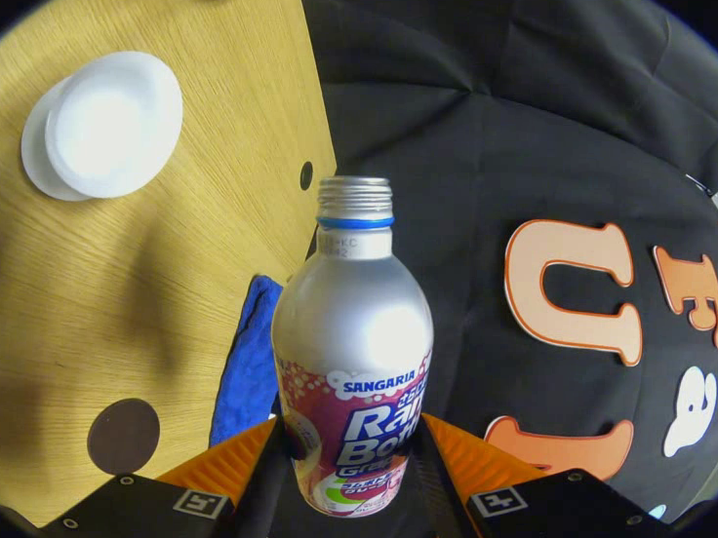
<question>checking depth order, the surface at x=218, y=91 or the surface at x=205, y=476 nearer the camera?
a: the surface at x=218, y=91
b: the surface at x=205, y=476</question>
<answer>b</answer>
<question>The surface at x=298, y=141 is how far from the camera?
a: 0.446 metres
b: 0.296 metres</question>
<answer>a</answer>
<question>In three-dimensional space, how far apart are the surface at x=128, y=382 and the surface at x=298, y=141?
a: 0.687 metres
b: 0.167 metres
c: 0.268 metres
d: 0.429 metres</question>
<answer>d</answer>
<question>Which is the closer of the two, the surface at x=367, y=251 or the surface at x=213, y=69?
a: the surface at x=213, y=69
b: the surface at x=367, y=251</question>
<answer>b</answer>
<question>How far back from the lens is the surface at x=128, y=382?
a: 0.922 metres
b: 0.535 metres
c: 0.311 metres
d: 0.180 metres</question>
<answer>d</answer>
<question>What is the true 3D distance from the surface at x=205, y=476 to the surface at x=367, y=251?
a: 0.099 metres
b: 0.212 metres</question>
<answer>a</answer>
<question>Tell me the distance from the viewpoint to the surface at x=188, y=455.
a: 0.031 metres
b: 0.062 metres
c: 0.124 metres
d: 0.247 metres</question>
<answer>d</answer>
